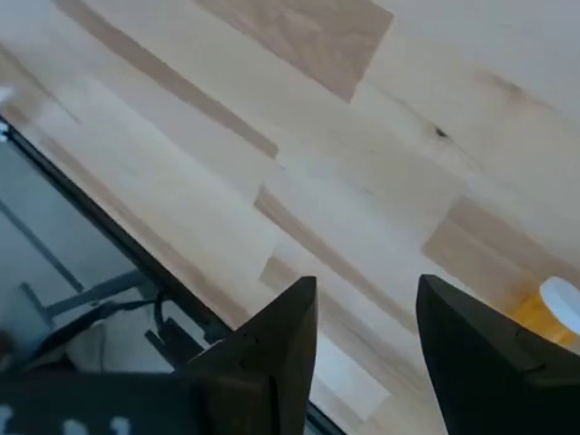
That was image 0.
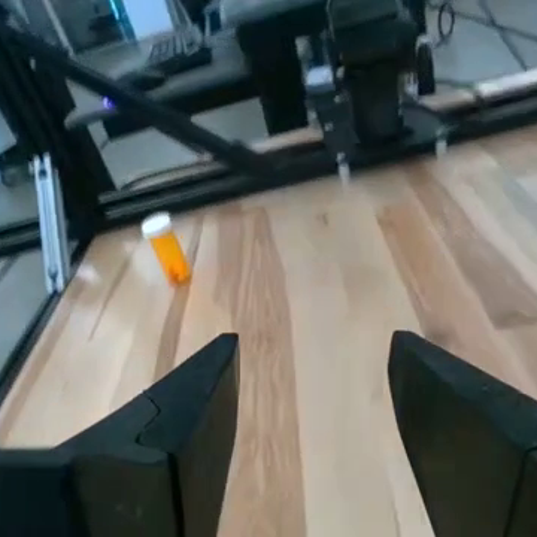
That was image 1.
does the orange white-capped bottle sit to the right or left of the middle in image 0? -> right
